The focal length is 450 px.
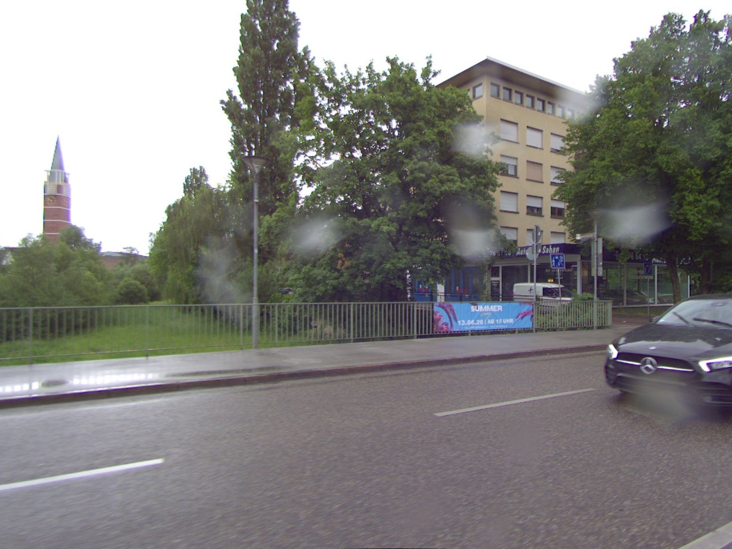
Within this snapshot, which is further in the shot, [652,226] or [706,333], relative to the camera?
[652,226]

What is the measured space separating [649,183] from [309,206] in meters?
17.8

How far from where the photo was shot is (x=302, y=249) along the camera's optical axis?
2343 centimetres

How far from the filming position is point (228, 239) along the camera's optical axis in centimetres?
4958

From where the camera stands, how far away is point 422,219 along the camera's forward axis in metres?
20.7

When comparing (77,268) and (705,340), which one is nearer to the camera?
(705,340)

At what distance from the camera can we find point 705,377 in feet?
17.2

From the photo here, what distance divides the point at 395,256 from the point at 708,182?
15.4 meters

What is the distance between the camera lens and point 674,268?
80.1 ft

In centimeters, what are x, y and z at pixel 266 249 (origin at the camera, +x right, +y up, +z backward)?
(-1051, 259, -4854)

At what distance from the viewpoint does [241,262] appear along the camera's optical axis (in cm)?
5153

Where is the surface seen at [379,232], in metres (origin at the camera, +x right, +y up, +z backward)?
(0.58, 1.67, -18.59)

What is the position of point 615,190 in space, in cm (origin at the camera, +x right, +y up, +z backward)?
(1296, 421, -2260)

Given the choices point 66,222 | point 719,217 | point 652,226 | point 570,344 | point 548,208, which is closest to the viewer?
point 570,344

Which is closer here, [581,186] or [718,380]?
[718,380]

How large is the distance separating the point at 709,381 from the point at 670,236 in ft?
81.6

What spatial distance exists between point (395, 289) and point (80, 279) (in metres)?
41.0

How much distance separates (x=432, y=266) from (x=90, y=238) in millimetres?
68477

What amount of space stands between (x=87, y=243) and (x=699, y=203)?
77.2 m

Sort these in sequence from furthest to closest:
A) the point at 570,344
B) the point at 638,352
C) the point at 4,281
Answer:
the point at 4,281
the point at 570,344
the point at 638,352

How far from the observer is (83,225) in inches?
2868

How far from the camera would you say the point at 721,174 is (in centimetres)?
1938

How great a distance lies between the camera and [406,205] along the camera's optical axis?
20.6 meters
